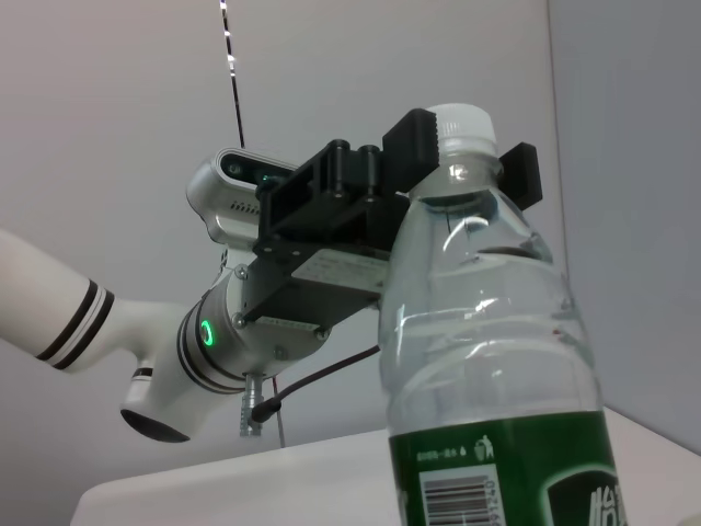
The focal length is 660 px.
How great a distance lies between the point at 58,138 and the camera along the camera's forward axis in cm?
70.1

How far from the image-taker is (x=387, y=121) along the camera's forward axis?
0.772m

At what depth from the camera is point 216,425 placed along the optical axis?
76.8 centimetres

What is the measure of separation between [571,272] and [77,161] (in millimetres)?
586

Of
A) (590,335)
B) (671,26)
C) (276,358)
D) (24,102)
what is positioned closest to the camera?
(276,358)

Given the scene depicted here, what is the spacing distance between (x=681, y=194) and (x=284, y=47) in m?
0.436

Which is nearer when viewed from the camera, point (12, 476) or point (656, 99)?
point (656, 99)

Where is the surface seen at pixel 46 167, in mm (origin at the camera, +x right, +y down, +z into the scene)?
(-326, -102, 701)

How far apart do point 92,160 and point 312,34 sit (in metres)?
0.276

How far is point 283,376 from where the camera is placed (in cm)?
77.9

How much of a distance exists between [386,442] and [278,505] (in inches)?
6.51

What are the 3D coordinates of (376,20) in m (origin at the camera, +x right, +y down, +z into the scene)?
(0.021, -0.277, 0.758)

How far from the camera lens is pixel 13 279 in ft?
1.329

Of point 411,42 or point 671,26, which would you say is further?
point 411,42

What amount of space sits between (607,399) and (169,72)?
62.0 cm

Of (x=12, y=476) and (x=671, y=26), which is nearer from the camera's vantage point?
(x=671, y=26)

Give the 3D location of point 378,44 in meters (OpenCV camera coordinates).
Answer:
(0.023, -0.252, 0.761)

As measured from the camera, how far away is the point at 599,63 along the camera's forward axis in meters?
0.710

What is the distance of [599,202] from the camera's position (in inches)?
29.39

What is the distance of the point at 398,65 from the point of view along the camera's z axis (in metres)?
0.768

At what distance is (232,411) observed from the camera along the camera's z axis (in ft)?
2.532

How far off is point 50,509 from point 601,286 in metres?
0.663

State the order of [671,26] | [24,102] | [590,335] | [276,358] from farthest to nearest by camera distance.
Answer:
1. [590,335]
2. [24,102]
3. [671,26]
4. [276,358]
